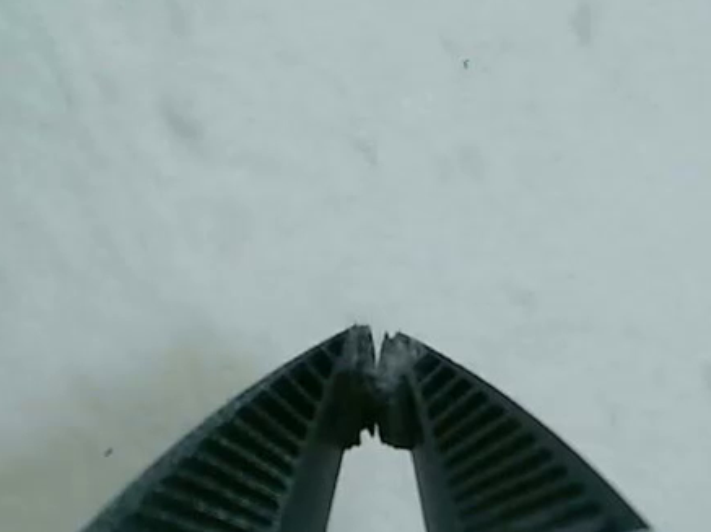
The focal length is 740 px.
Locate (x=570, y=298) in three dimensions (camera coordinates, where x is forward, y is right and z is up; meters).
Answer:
(0.225, 0.066, -0.010)

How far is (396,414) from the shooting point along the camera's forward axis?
125 mm

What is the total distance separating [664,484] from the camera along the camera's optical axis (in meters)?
0.219

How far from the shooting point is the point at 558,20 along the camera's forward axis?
243 millimetres

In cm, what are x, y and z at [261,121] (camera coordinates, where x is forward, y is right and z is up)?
(22.3, -2.8, 4.4)

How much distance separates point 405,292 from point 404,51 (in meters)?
0.078

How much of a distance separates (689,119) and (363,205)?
116mm

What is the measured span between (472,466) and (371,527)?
4.59 inches

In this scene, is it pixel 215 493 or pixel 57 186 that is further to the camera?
pixel 57 186

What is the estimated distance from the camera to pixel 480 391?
113 millimetres

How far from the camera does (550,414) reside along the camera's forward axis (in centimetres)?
21.8

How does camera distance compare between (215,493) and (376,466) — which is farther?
(376,466)

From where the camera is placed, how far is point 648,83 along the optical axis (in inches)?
9.55

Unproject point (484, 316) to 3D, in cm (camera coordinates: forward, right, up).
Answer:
(22.0, 3.9, -1.5)

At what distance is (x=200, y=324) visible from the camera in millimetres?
210

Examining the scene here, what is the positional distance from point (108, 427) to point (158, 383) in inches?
0.65

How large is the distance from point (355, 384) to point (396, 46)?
14.0cm

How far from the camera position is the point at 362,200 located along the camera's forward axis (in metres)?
0.222

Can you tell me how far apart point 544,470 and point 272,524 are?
0.116 ft

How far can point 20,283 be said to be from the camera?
0.206 metres
